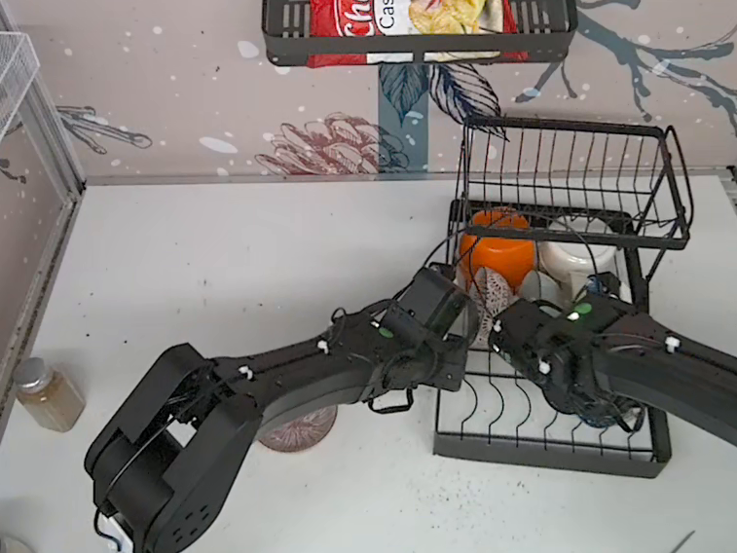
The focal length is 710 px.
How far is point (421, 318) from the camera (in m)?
0.731
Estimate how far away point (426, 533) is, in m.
0.854
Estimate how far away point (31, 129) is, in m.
1.159
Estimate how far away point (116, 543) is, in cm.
54.2
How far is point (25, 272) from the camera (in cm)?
115.5
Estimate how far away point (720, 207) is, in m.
1.205
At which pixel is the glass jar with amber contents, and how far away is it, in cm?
(46, 393), 88.2 cm
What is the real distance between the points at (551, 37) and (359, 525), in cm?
66.4
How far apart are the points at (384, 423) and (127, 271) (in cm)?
49.0
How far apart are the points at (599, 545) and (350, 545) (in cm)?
29.7
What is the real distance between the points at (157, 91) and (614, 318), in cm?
80.7
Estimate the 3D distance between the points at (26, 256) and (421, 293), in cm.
73.3
